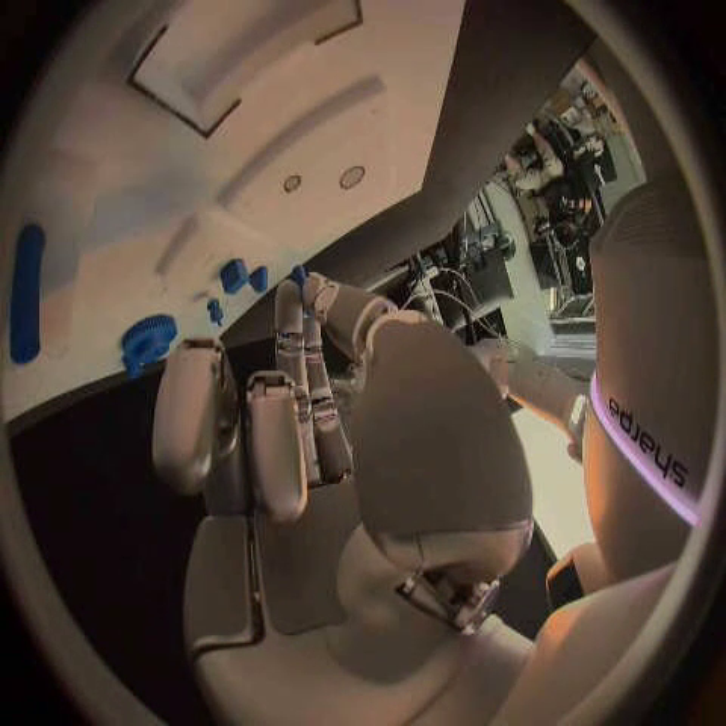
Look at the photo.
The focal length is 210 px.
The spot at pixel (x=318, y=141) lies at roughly 8.9 centimetres from the camera.
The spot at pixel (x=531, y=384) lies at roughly 35.1 centimetres from the camera.
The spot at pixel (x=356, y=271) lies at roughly 42.5 centimetres from the camera.
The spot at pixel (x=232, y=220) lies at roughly 11.1 centimetres from the camera.
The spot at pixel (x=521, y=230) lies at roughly 202.0 centimetres from the camera.
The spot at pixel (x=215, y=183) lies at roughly 7.9 centimetres from the camera.
